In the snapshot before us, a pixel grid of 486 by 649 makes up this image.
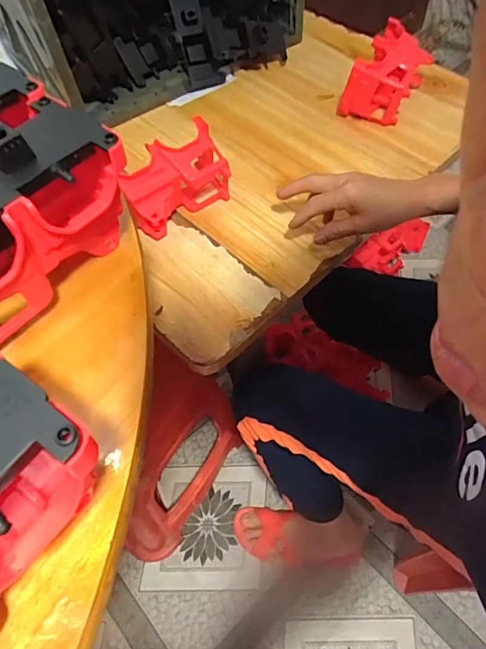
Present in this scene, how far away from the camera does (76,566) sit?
0.229 meters

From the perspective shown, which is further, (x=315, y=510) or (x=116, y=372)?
(x=315, y=510)

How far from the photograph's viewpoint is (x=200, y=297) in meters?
0.539

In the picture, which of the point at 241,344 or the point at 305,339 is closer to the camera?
the point at 241,344

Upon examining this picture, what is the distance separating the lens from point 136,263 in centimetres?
33.7

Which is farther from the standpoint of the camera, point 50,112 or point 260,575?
point 260,575

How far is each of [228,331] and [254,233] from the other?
149mm

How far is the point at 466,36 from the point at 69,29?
202.2 centimetres

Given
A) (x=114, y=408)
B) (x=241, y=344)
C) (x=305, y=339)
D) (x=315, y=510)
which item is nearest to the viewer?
(x=114, y=408)

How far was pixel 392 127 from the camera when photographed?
2.283ft

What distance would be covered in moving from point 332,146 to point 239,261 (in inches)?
10.22

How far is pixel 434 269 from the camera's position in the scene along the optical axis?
1.240 meters

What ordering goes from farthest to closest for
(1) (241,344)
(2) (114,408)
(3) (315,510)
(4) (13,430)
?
(3) (315,510) > (1) (241,344) > (2) (114,408) > (4) (13,430)

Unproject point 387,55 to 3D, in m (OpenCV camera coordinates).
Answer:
(0.207, -0.386, 0.663)

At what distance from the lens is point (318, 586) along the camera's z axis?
0.843 metres

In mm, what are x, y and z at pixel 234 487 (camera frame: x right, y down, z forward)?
(-17, 333, 946)

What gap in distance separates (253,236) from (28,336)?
34.6 cm

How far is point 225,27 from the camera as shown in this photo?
0.714 metres

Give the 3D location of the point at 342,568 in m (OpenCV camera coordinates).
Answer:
(0.184, 0.449, 0.853)

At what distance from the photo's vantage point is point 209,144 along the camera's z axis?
0.581 metres

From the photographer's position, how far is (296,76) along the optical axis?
0.798m

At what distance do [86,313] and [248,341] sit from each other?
23.5cm
